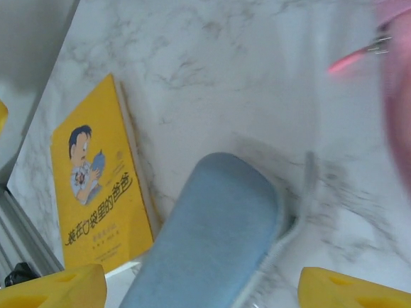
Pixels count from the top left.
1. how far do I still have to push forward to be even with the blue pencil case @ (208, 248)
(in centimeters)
roughly 8.2 centimetres
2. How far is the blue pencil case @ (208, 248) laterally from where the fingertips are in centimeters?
right: 0.4 centimetres
